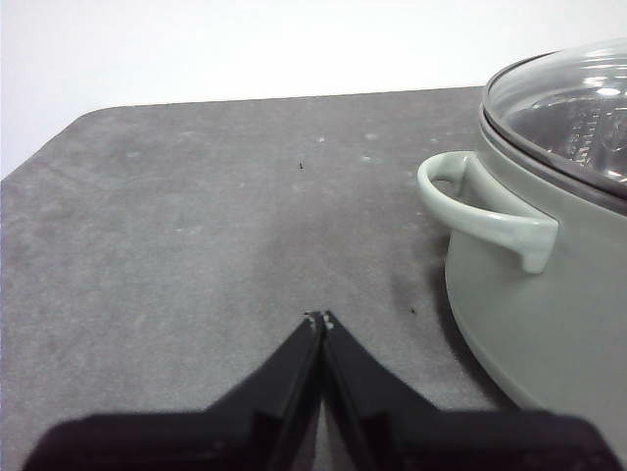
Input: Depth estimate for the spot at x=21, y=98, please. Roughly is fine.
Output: Close to 72 cm.
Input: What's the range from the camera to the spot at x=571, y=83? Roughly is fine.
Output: Approximately 28 cm.
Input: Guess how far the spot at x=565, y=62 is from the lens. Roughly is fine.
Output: Depth: 27 cm.
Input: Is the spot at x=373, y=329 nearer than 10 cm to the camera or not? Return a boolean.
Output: false
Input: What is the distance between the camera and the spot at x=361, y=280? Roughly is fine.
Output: Around 33 cm.
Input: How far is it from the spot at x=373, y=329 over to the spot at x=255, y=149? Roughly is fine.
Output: It comes to 33 cm.
